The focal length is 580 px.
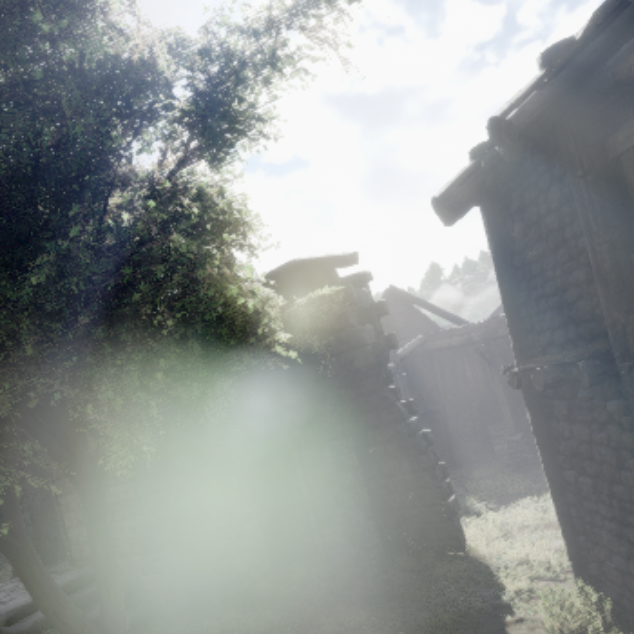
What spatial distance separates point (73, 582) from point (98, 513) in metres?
6.69

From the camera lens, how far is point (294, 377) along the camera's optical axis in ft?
38.3

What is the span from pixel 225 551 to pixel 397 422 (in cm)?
504

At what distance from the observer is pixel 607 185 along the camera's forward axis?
6416 millimetres

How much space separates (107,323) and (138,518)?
24.4 feet

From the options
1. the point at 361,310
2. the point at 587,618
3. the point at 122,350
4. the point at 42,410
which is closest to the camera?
the point at 122,350

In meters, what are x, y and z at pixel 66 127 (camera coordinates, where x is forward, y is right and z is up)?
(5.93, -2.60, 1.93)

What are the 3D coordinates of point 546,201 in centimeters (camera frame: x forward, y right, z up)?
(768, 288, 144)

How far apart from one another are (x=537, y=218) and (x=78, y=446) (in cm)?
686

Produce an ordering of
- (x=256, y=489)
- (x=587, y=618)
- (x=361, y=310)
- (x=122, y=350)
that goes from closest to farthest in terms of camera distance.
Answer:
(x=122, y=350), (x=587, y=618), (x=361, y=310), (x=256, y=489)

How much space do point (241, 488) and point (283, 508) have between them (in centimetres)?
367

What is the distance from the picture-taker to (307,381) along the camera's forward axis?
11.5 m

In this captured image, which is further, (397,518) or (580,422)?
(397,518)

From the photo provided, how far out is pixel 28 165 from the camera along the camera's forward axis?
573cm

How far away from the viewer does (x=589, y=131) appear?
6.48 metres

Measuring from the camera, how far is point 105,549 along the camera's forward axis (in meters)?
7.77

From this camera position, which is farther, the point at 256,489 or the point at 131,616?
the point at 256,489

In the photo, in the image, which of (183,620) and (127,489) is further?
(127,489)

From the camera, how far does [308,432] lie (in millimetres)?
11556

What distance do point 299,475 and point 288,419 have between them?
3.82ft

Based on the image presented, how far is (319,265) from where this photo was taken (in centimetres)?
1121

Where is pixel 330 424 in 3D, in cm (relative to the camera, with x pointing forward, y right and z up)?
(1120, 23, -213)

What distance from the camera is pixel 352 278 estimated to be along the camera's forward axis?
14.4 m
